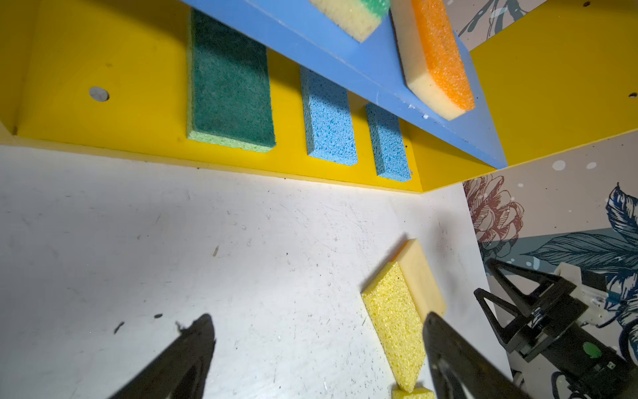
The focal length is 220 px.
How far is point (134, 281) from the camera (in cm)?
14.6
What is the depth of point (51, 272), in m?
0.12
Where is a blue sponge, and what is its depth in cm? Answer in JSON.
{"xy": [326, 108], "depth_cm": 28.2}
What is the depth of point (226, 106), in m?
0.19
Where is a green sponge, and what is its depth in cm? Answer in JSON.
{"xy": [229, 83], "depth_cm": 19.4}
